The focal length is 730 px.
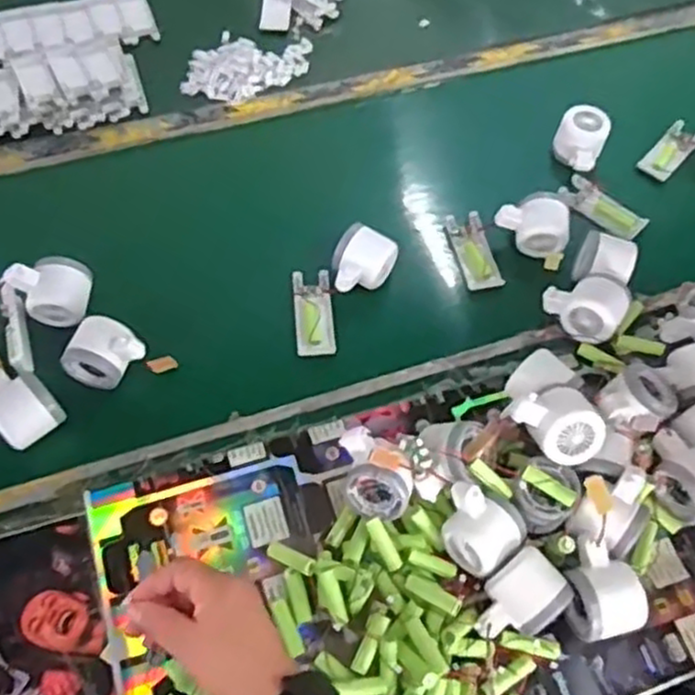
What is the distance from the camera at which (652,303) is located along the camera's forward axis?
80.0 cm

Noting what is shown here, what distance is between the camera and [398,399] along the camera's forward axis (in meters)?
0.739

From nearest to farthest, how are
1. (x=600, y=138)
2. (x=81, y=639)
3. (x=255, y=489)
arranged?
(x=81, y=639) < (x=255, y=489) < (x=600, y=138)

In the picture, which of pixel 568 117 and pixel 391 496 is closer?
pixel 391 496

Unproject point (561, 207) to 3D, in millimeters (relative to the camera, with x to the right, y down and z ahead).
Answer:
(242, -158, 825)

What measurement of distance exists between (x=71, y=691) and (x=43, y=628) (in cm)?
5.9

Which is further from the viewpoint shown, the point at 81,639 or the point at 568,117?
the point at 568,117

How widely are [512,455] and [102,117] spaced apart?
63.4 cm

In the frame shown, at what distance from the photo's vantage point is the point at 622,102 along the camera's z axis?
0.965 m

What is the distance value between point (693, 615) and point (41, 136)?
878 millimetres

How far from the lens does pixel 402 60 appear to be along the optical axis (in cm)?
102.8

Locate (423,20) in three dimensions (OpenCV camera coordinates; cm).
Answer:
(10.8, -46.9, 104.8)

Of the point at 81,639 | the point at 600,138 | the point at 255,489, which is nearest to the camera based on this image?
the point at 81,639

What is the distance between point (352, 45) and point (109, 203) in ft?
1.308

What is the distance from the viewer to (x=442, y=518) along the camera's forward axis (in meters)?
0.655

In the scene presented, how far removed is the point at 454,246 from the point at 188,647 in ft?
1.796

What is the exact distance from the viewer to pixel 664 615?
2.116 ft

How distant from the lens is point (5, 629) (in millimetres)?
618

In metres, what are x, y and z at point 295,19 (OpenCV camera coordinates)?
(-0.072, -0.455, 1.015)

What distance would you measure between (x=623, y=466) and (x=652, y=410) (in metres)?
0.072

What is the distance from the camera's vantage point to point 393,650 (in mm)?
594

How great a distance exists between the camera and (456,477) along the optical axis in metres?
0.644

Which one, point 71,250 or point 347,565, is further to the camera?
point 71,250
